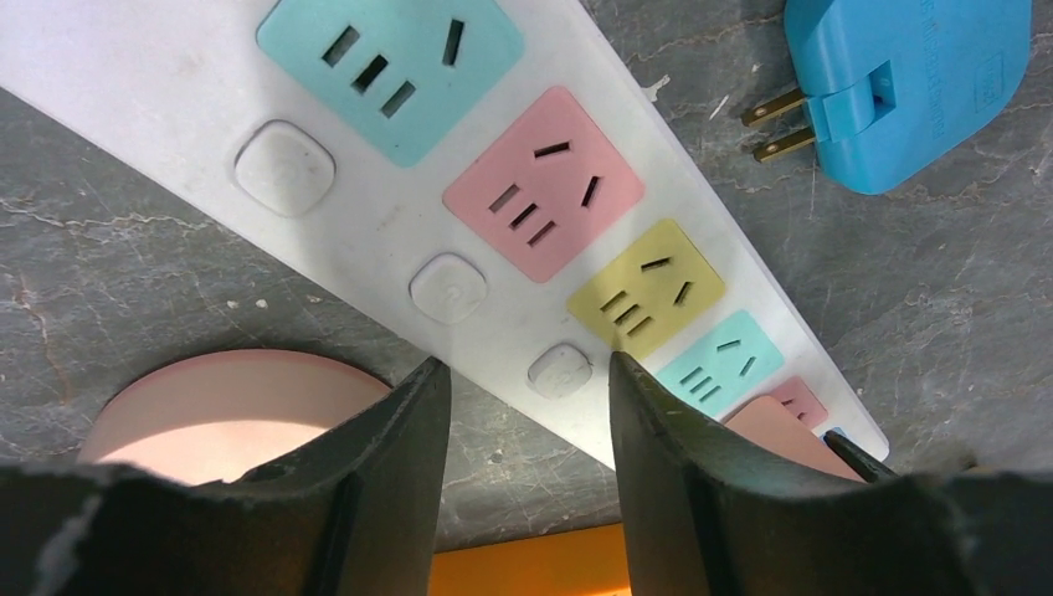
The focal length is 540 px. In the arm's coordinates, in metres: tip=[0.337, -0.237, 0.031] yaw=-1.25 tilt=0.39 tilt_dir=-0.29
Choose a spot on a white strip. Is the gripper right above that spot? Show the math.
White strip: pixel (360, 230)
Going straight down, the gripper lands at: (527, 366)
Gap right in the picture ≈ -0.036 m
Gap up in the picture ≈ 0.050 m
Picture right, in the arm's axes = (cos(yaw), sin(yaw)) = (cos(-1.25), sin(-1.25)) = (0.315, -0.949)
Picture up, in the arm's axes = (-sin(yaw), cos(yaw)) = (0.949, 0.315)
Move = gap right × picture right + gap up × picture up = -0.036 × (0.315, -0.949) + 0.050 × (0.949, 0.315) = (0.036, 0.050) m
Target = tip + move = (0.337, -0.237) + (0.036, 0.050) = (0.373, -0.187) m
Distance to move = √(0.036² + 0.050²) = 0.062 m
Lined up (within 0.02 m)? 0.062 ≥ 0.02, so no
